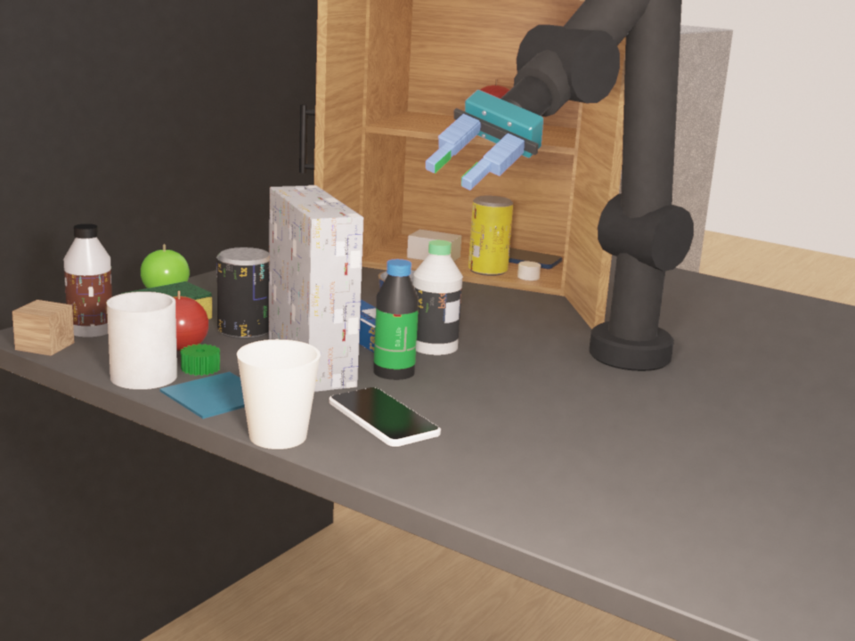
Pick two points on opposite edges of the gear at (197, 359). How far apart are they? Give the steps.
True size: about 4.6 cm
Edge pixels: (181, 359), (219, 359)
Apparent size = 219 - 181 = 38 px
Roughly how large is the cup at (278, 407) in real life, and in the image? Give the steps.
True size: about 12.0 cm
Edge pixels: (278, 340), (278, 448)
Apparent size = 448 - 340 = 108 px
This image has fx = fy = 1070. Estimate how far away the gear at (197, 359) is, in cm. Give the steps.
Depth = focal length * true size / apparent size = 1070 * 4.6 / 38 = 129.5 cm
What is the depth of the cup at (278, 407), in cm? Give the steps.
Depth = focal length * true size / apparent size = 1070 * 12.0 / 108 = 118.9 cm
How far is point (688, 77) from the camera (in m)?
3.752
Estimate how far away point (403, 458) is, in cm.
113.8
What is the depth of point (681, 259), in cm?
140.3
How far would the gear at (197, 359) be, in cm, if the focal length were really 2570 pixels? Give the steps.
Depth = focal length * true size / apparent size = 2570 * 4.6 / 38 = 311.1 cm
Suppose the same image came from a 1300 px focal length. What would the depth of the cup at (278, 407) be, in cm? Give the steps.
Depth = focal length * true size / apparent size = 1300 * 12.0 / 108 = 144.4 cm
